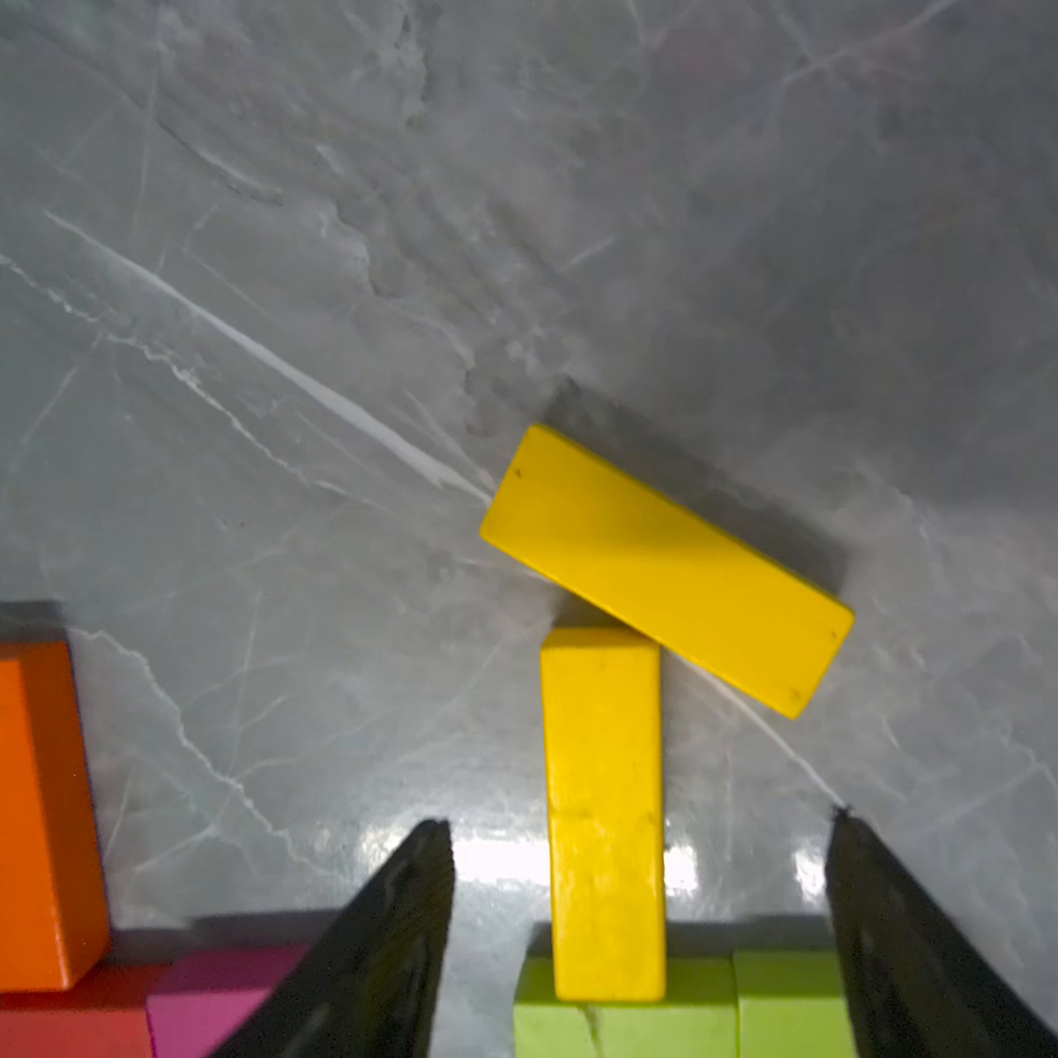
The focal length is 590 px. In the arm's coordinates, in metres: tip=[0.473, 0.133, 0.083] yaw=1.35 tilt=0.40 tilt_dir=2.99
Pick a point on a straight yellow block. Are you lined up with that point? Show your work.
Straight yellow block: pixel (602, 733)
Going straight down, the gripper lands at: (625, 720)
Gap right in the picture ≈ -0.005 m
Gap up in the picture ≈ -0.003 m
Picture right, in the arm's axes = (cos(yaw), sin(yaw)) = (cos(1.35), sin(1.35)) = (0.219, 0.976)
Picture up, in the arm's axes = (-sin(yaw), cos(yaw)) = (-0.976, 0.219)
Move = gap right · picture right + gap up · picture up = -0.005 · (0.219, 0.976) + (-0.003) · (-0.976, 0.219) = (0.002, -0.006) m
Target = tip + move = (0.473, 0.133) + (0.002, -0.006) = (0.475, 0.127) m
Length of the move = √(0.002² + (-0.006)²) = 0.006 m
Lined up (within 0.02 m)? 0.006 < 0.02, so yes
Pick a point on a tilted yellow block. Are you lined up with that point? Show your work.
Tilted yellow block: pixel (664, 567)
Going straight down, the gripper lands at: (625, 720)
Gap right in the picture ≈ 0.009 m
Gap up in the picture ≈ 0.036 m
Picture right, in the arm's axes = (cos(yaw), sin(yaw)) = (cos(1.35), sin(1.35)) = (0.219, 0.976)
Picture up, in the arm's axes = (-sin(yaw), cos(yaw)) = (-0.976, 0.219)
Move = gap right · picture right + gap up · picture up = 0.009 · (0.219, 0.976) + 0.036 · (-0.976, 0.219) = (-0.033, 0.017) m
Target = tip + move = (0.473, 0.133) + (-0.033, 0.017) = (0.440, 0.150) m
Length of the move = √((-0.033)² + 0.017²) = 0.037 m
Lined up (within 0.02 m)? 0.037 ≥ 0.02, so no
